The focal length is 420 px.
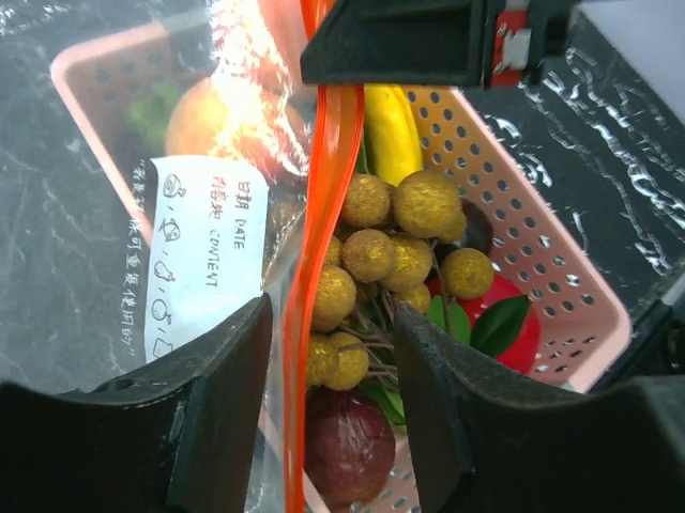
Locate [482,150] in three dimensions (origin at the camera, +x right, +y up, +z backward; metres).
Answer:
(0.095, 0.071, -0.270)

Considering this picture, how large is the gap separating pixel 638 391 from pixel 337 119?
159 millimetres

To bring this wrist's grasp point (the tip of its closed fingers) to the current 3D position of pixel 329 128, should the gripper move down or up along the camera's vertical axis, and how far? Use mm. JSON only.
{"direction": "up", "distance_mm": 74}

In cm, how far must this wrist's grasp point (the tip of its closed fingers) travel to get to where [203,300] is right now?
6.2

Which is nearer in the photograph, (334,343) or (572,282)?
(334,343)

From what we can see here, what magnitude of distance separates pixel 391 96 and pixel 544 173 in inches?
7.79

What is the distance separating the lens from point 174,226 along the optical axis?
7.14 inches

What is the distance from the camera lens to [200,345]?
0.101 m

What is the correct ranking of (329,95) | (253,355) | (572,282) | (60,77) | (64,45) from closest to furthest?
1. (253,355)
2. (329,95)
3. (60,77)
4. (572,282)
5. (64,45)

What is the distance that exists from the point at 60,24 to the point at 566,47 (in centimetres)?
34.8

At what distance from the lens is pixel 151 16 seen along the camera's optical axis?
0.326 metres

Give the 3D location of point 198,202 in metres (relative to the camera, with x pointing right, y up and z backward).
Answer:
(-0.059, 0.025, -0.182)

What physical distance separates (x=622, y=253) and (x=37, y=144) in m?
0.472

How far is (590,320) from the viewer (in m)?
0.261

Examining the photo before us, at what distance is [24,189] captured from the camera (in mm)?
262

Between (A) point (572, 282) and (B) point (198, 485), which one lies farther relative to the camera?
(A) point (572, 282)

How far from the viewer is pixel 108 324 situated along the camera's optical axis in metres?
0.250

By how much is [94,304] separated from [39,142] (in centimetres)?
11.8

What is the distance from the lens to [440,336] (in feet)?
0.355

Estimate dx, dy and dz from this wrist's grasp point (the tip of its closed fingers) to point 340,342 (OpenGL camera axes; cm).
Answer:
(0.5, -2.0, -4.6)

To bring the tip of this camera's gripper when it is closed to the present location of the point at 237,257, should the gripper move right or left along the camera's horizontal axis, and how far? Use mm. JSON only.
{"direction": "left", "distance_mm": 40}

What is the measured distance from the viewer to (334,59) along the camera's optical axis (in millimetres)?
162

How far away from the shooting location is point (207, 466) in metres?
0.086

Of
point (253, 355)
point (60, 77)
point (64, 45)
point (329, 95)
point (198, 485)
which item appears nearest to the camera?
point (198, 485)

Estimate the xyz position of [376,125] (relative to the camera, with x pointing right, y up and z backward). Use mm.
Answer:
(26, 84, -262)

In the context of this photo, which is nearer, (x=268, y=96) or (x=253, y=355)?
(x=253, y=355)

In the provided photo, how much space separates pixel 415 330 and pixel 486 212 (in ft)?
0.651
